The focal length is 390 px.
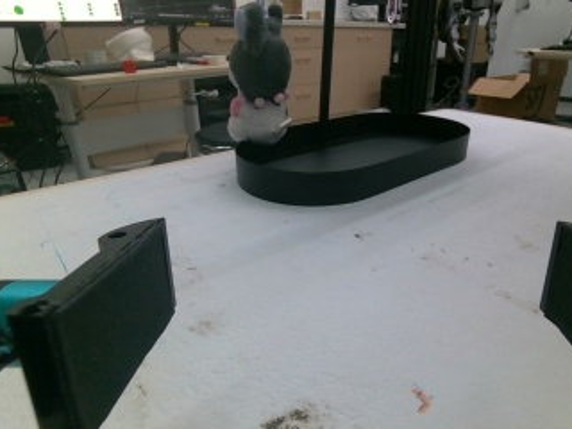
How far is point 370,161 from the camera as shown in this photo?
42.8 cm

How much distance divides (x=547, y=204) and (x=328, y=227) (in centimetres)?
19.6

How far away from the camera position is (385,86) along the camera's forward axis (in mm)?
3300

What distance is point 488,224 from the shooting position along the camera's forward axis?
28.5 cm

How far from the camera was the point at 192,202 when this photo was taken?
33.9cm

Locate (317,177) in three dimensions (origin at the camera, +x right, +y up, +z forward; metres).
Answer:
(0.026, 0.030, 0.314)

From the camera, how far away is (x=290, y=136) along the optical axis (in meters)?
0.445

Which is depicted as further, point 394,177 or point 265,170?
point 394,177

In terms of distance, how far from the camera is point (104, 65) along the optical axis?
1457 millimetres

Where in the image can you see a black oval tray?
(360,165)

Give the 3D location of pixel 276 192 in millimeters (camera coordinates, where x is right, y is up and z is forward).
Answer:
(-8, 19, 328)

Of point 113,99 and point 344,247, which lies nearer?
point 344,247

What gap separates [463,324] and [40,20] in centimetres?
171.3

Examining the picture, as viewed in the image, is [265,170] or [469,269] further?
[265,170]

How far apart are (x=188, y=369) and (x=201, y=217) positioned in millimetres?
157

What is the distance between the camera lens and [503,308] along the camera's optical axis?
0.198m

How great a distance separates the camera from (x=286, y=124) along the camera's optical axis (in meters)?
0.384

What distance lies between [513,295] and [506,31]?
3904 mm

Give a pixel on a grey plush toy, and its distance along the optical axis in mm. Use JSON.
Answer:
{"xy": [258, 75], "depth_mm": 349}
